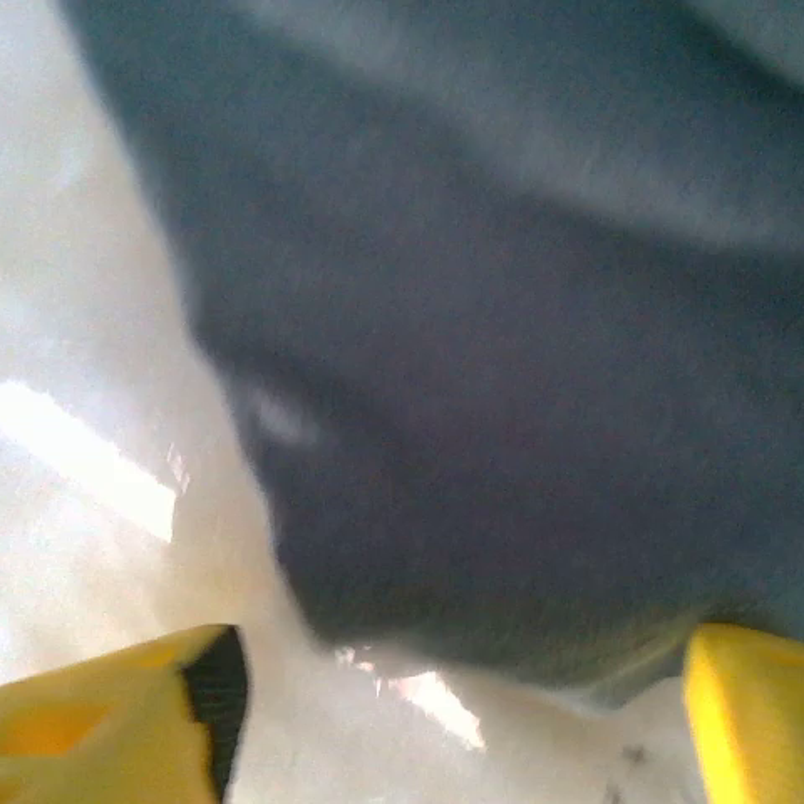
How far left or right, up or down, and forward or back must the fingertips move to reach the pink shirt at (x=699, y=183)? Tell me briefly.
The camera can't see the pink shirt from here.

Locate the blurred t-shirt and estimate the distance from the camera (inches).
(x=597, y=335), 3.9 inches

